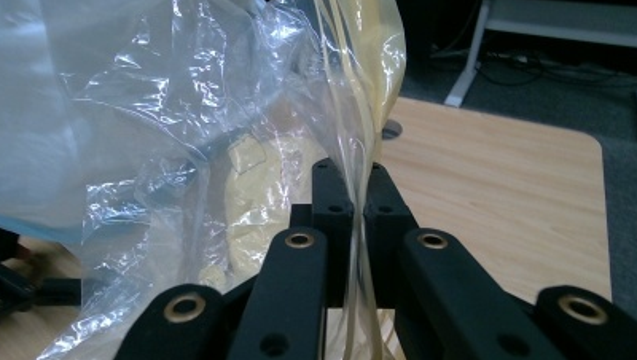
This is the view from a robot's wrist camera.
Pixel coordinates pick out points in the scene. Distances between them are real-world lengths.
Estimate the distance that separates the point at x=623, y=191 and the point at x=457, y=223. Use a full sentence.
distance from the point at x=623, y=191 to the point at x=457, y=223 is roughly 121.6 cm
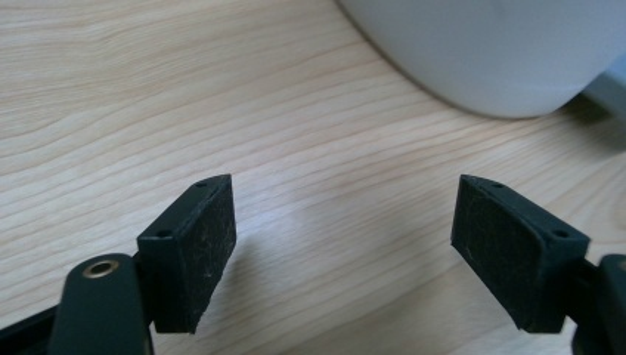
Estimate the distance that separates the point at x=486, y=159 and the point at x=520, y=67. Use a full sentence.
distance from the point at x=486, y=159 to the point at x=520, y=67 is roughly 3.5 cm
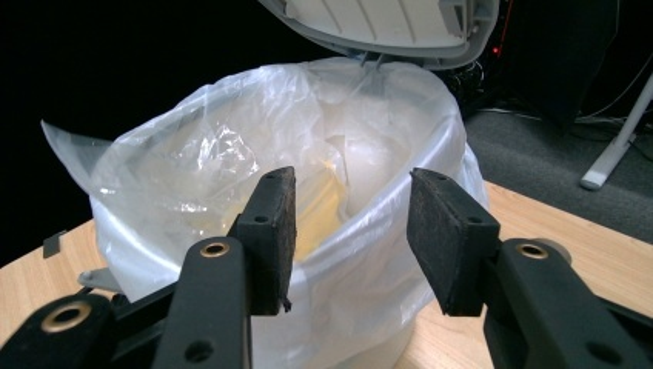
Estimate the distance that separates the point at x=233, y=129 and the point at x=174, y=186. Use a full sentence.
distance from the point at x=233, y=129 to the point at x=174, y=186 is roughly 6.6 cm
